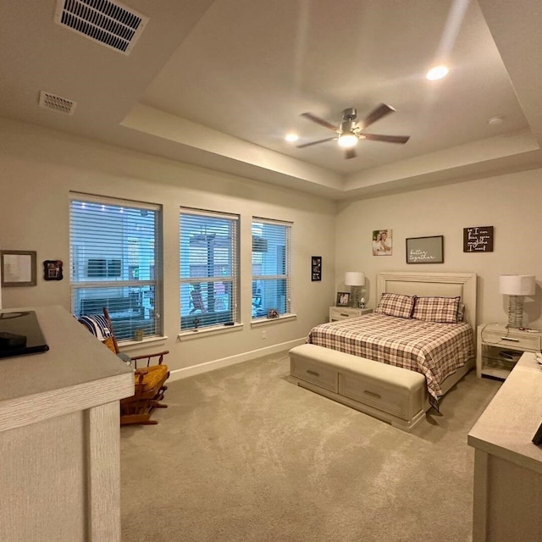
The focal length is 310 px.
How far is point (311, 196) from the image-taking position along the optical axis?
5.29 metres

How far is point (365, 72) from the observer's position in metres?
2.37

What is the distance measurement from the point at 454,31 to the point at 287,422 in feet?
10.2

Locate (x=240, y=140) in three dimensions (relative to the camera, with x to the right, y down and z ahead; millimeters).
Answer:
(-356, -1549, 3635)

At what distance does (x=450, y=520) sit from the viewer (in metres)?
1.69

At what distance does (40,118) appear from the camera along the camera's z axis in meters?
2.60

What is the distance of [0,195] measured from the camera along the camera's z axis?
2.60 meters

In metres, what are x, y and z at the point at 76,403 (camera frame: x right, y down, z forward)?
(-0.36, 0.25, 0.57)

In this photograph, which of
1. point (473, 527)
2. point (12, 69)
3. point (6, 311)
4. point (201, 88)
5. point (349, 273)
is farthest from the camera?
point (349, 273)

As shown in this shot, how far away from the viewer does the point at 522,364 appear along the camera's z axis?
1978mm

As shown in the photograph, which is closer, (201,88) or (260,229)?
(201,88)

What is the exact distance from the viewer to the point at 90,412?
0.58 metres

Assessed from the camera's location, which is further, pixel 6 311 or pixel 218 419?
pixel 218 419

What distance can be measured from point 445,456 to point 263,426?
139 centimetres

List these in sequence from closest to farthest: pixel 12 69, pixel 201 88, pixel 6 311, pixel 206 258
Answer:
pixel 6 311
pixel 12 69
pixel 201 88
pixel 206 258

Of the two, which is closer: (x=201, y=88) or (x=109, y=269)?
(x=201, y=88)

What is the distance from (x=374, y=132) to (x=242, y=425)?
10.9ft

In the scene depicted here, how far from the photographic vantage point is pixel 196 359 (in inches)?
151

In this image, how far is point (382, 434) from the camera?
2.52 metres

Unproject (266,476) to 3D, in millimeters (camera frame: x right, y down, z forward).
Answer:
(-31, 1358, 2029)

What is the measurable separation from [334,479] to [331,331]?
68.6 inches

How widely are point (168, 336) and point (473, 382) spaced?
3639 mm

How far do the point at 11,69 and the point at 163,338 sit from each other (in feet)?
8.64
